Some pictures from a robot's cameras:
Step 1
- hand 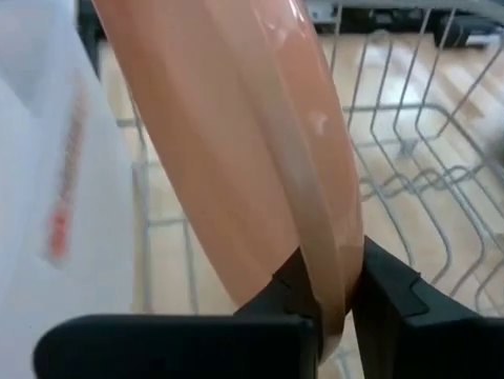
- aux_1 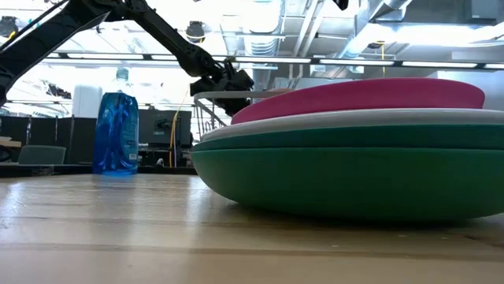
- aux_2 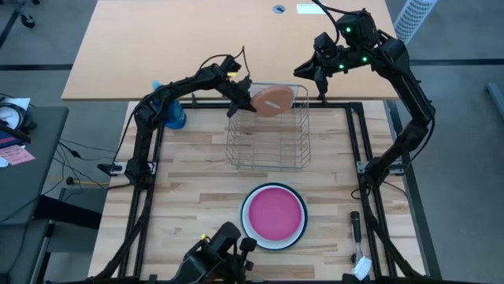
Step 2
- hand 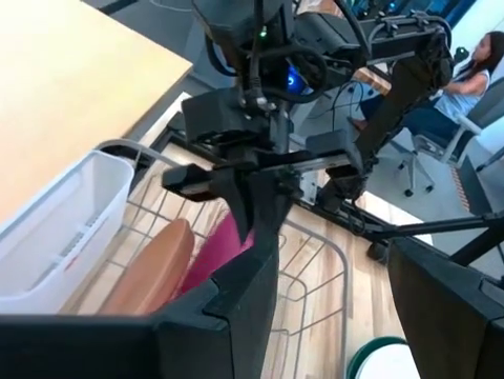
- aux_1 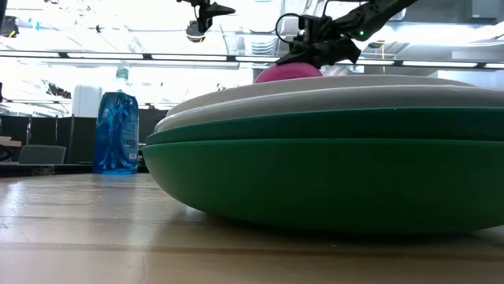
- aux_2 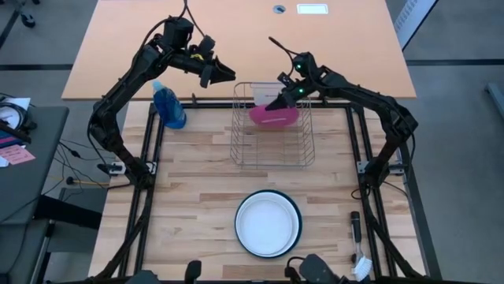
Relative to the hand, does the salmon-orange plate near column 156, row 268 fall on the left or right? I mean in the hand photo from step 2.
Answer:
left
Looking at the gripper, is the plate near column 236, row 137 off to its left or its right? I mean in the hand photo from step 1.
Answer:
left
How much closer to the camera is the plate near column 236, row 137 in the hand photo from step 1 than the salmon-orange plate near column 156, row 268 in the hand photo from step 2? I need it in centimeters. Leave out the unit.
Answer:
20.2
